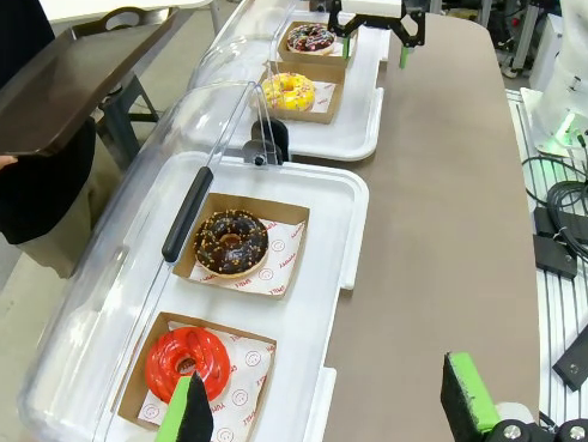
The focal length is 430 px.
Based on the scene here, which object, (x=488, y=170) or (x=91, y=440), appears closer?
(x=91, y=440)

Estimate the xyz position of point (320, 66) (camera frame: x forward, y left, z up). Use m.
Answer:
(0.769, -0.049, 0.286)

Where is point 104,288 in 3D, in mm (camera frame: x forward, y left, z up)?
(337, 158, -55)

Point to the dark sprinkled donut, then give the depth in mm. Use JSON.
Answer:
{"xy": [310, 37], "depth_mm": 790}

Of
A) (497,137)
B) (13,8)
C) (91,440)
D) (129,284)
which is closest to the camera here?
(91,440)

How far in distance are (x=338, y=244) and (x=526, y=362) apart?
278 mm

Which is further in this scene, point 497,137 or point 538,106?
point 538,106

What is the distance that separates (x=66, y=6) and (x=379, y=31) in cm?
102.4

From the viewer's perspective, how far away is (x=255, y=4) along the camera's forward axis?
61.1 cm

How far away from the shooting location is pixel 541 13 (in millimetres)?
2030

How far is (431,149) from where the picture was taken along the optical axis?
65.6 cm

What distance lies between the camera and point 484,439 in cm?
9.6

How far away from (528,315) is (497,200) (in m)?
0.18

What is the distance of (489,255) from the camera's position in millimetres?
536

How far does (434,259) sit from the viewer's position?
1.764ft

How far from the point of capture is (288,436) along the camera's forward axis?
40.8 centimetres

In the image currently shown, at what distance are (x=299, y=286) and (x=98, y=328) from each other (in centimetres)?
25.6

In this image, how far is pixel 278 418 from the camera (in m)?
0.42

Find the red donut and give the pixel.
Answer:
[192, 364]
